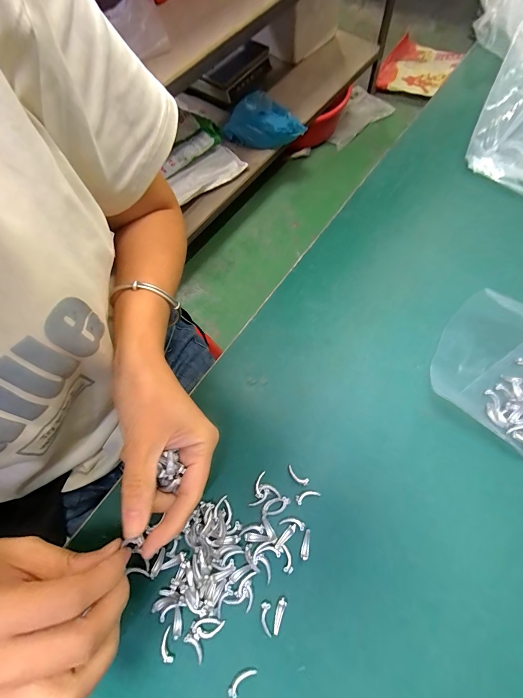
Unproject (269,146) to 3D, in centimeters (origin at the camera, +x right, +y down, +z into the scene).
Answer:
(3.0, -73.3, 108.8)

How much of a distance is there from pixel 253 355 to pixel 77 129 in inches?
8.02

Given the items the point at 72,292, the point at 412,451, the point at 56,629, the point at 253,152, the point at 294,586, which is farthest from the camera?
the point at 253,152

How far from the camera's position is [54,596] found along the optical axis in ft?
0.465

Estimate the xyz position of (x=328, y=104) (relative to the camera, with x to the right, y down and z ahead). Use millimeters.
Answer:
(280, -1014, 1246)

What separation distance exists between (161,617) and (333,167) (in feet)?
5.149

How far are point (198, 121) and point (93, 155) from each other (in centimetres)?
103.8

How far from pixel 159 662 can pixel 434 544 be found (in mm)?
214

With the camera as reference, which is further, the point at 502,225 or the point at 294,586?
the point at 502,225

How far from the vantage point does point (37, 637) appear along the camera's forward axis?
0.140m

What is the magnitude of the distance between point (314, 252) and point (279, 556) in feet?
0.925

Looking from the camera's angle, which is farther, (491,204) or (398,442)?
(491,204)

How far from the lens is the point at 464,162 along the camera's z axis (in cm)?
34.9

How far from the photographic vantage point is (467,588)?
21.6 centimetres

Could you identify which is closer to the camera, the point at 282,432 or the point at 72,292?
the point at 72,292

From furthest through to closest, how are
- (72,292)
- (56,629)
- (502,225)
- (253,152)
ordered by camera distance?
(253,152), (502,225), (72,292), (56,629)

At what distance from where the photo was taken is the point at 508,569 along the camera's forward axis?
218 mm

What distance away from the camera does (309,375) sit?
0.279m

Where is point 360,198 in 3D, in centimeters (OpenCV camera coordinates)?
(11.6, -17.6, 35.2)

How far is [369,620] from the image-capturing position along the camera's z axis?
21.3 centimetres

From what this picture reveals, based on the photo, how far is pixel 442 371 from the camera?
27.1 centimetres

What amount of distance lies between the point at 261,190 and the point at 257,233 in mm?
248

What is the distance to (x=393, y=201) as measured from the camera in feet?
1.141
